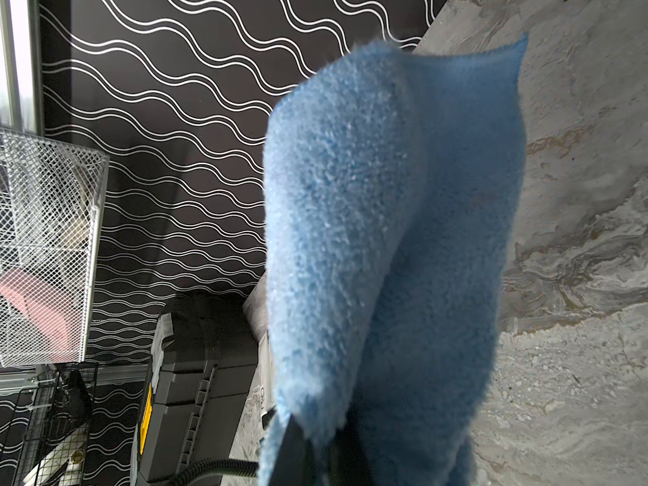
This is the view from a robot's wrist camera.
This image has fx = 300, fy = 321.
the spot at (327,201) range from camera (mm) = 78
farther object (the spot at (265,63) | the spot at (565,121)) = spot at (265,63)
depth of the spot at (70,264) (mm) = 375
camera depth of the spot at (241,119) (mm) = 430
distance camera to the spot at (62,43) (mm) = 323
